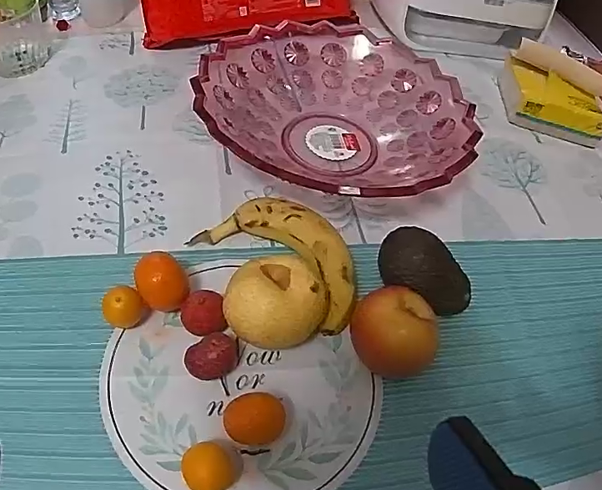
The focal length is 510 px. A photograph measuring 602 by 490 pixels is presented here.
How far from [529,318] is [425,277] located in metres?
0.13

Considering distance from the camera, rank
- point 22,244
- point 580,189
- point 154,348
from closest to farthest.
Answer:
point 154,348
point 22,244
point 580,189

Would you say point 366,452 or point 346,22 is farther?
point 346,22

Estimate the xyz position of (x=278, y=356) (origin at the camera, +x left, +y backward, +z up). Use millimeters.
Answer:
(16, -372, -82)

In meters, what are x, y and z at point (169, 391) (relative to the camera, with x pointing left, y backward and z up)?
(0.091, -0.343, -0.103)

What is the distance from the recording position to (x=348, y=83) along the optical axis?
0.56m

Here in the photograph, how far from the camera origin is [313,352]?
0.38m

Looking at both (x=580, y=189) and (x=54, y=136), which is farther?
(x=580, y=189)

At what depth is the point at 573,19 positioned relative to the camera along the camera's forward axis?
9.070ft

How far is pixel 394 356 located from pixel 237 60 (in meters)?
0.34

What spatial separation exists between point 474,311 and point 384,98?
258 mm

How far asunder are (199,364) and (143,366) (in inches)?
1.96

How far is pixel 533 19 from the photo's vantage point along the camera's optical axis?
2.059 feet

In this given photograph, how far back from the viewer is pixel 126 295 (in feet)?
1.14

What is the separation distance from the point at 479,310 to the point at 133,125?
15.18 inches

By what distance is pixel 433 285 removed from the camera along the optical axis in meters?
0.38

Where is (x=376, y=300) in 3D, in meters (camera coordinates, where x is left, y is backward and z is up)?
(-0.052, -0.350, -0.037)

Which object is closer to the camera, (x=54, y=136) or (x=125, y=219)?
(x=125, y=219)

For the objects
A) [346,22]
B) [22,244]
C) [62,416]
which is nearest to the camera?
[62,416]

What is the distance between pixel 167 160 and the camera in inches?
18.96

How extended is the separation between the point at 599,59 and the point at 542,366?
287.0 centimetres

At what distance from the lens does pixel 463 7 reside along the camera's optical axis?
0.60 m

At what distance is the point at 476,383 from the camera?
37.9cm
